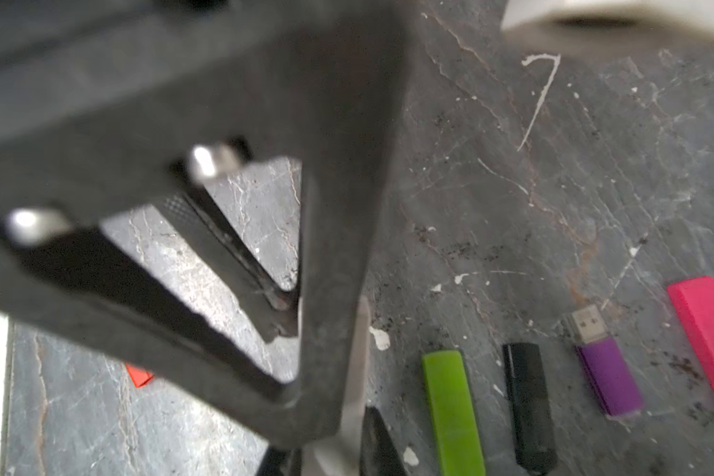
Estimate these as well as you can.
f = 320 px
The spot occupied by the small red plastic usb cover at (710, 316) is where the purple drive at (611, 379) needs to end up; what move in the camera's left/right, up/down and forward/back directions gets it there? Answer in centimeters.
Right: 5.1 centimetres; up: 2.8 centimetres; forward: 0.4 centimetres
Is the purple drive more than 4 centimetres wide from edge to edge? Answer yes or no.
No
